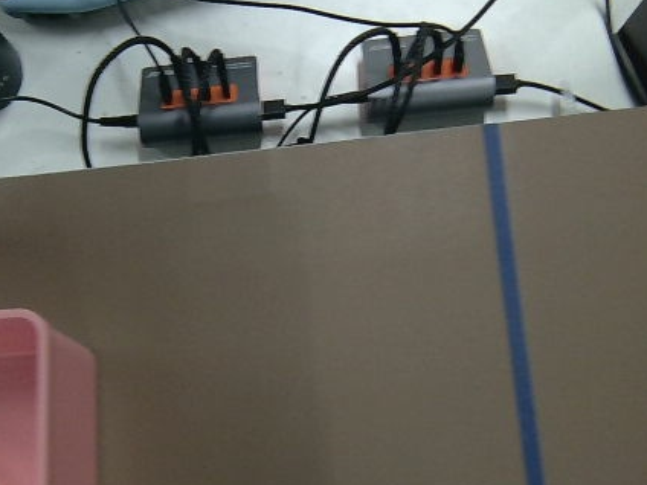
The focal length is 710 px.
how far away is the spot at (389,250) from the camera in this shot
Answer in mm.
436
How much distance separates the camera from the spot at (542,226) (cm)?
44
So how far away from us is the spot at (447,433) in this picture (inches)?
16
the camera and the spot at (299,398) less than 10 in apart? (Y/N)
N
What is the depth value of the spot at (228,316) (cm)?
43
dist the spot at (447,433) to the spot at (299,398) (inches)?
3
